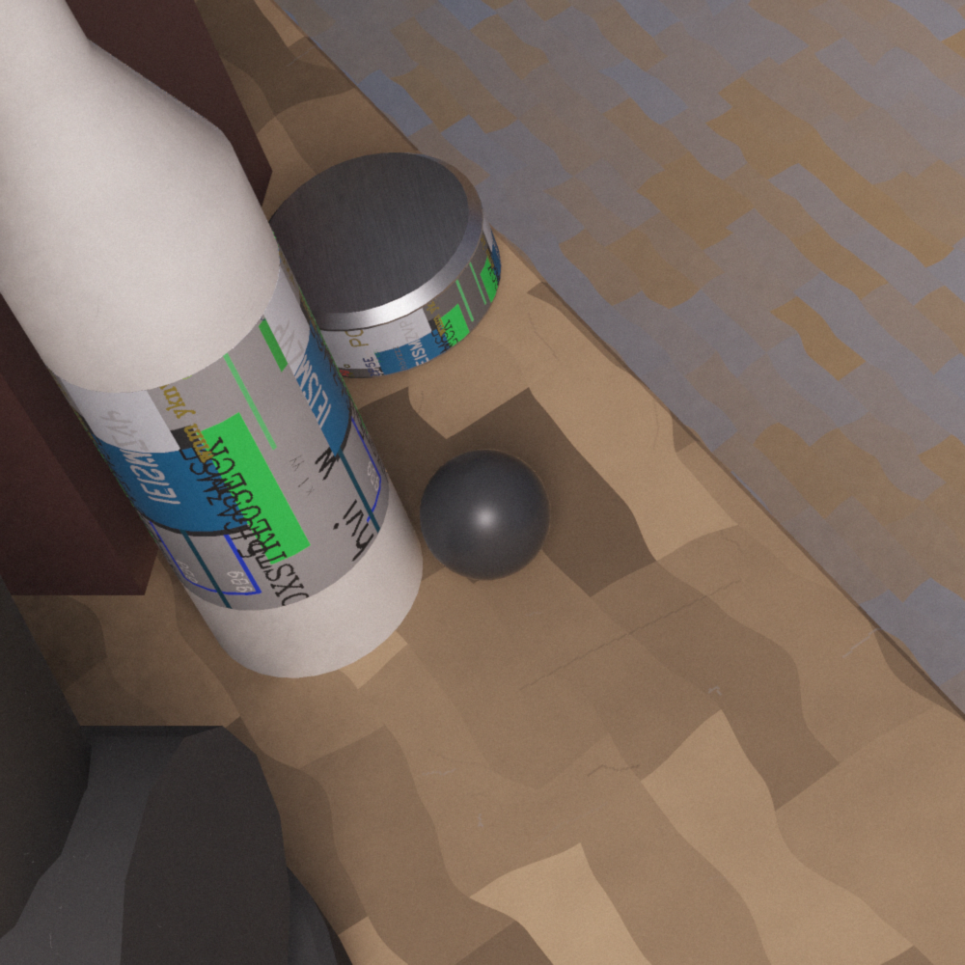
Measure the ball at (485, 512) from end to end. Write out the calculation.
Physical size ≈ 4.2 cm
Edges: (485, 449), (485, 580)
Size in pixels = 580 - 449 = 131 px
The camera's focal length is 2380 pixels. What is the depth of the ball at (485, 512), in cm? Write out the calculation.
Distance = focal length * physical size / size in pixels = 2380 * 4.2 / 131 = 76.3 cm
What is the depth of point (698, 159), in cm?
218.0
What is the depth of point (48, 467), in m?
0.763
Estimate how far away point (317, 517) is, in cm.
72.6
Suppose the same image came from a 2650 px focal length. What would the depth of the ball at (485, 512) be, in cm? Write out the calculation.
Distance = focal length * physical size / size in pixels = 2650 * 4.2 / 131 = 85.0 cm
